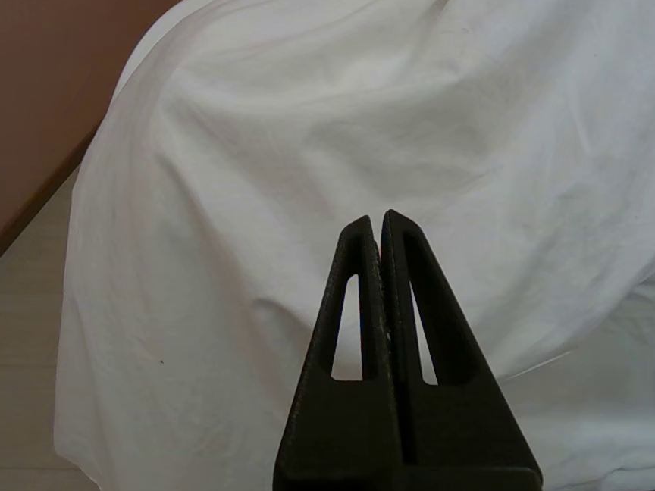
Operator: Depth estimate for the spot at (x=403, y=7), please.
A: 163 mm
B: 314 mm
C: 604 mm
D: 85 mm
Robot: B
Operator: Length of the straight line joining the spot at (x=422, y=103) and the spot at (x=333, y=164)?
A: 63 mm
B: 199 mm
C: 112 mm
Robot: A
Operator: Range to the spot at (x=81, y=317)?
A: 628 mm
B: 350 mm
Robot: B
Operator: The spot at (x=126, y=358) to the spot at (x=5, y=377), how far?
A: 967 mm
B: 1421 mm
Robot: A
Operator: Please estimate how far the draped duvet @ (x=380, y=111) lies from the spot at (x=81, y=317).
A: 1523 mm
B: 459 mm
C: 836 mm
D: 252 mm
Robot: D
Operator: depth of the draped duvet @ (x=380, y=111)
A: 828 mm
B: 480 mm
C: 278 mm
D: 1429 mm
Robot: C
Operator: Is the gap between the camera and the spot at (x=333, y=164) smaller than 200 mm?
A: No
B: Yes
Robot: A
Operator: Which one is closer to the lens, the spot at (x=5, y=377) or the spot at (x=626, y=292), in this image?
A: the spot at (x=626, y=292)
B: the spot at (x=5, y=377)
Robot: A
